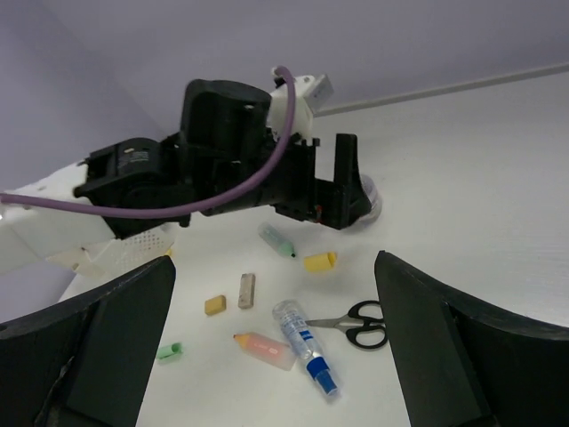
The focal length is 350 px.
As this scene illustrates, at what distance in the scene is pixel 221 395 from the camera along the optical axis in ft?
1.490

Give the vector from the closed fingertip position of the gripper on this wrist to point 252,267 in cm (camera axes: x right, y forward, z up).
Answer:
(-4.8, 41.4, -6.2)

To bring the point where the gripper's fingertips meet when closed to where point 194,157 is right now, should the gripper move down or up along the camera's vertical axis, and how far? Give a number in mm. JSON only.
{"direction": "up", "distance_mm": 67}

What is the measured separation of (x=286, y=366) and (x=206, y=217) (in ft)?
1.192

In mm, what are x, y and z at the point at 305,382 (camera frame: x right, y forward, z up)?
(23, 414, -196)

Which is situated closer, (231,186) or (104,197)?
(104,197)

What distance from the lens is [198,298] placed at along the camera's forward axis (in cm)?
58.0

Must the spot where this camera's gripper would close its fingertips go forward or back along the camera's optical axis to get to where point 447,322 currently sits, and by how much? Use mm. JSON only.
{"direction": "back", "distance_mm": 66}

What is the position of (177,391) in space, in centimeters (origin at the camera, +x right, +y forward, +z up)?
(-15.3, 49.1, -24.7)

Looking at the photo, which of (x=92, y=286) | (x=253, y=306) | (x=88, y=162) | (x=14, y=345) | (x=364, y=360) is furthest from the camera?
(x=92, y=286)

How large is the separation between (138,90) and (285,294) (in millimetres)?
730

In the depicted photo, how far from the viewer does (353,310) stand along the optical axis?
1.425 feet

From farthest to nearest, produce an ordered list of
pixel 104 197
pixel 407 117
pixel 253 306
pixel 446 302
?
pixel 407 117
pixel 253 306
pixel 104 197
pixel 446 302

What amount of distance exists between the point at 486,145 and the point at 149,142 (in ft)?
1.452

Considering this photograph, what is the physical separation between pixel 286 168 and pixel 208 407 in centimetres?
33.0

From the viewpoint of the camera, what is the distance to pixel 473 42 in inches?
21.67

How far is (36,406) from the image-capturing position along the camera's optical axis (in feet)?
0.225

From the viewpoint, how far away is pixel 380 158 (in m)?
0.572

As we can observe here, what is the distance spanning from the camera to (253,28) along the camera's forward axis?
66.4 cm

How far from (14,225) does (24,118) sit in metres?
0.638

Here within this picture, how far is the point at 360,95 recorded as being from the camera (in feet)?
2.320

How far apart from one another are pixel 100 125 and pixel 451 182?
0.828 metres

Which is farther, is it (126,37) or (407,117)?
(126,37)

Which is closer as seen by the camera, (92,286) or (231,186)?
(231,186)

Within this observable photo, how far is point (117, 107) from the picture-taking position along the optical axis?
922mm

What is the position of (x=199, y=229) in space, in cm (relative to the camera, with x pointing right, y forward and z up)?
(-17.0, 69.2, -2.5)

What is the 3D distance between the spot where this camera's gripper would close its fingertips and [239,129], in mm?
169
